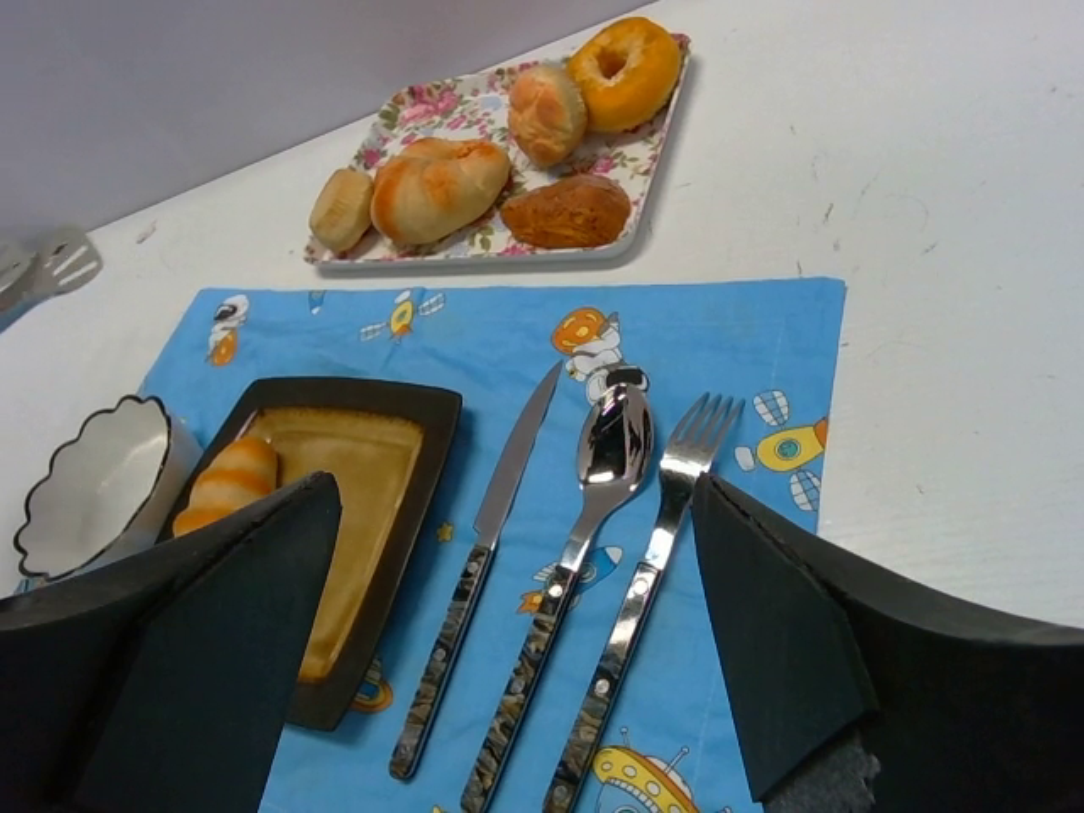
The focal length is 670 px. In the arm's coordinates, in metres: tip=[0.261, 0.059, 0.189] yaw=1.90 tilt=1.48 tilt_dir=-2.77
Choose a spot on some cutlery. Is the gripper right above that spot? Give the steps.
Cutlery: pixel (610, 492)
Going straight down, the gripper lands at: (694, 664)
Gap right in the image ≈ -0.030 m
Gap up in the image ≈ 0.084 m
Image right, in the arm's axes = (cos(yaw), sin(yaw)) = (cos(1.90), sin(1.90)) = (-0.323, 0.946)
Image up, in the arm's axes = (-sin(yaw), cos(yaw)) = (-0.946, -0.323)
Move = gap right · image right + gap up · image up = -0.030 · (-0.323, 0.946) + 0.084 · (-0.946, -0.323) = (-0.070, -0.056) m
New position = tip + move = (0.261, 0.059) + (-0.070, -0.056) = (0.191, 0.003) m
Distance to move = √((-0.070)² + (-0.056)²) = 0.090 m
Lined up (within 0.02 m)? 0.090 ≥ 0.02, so no
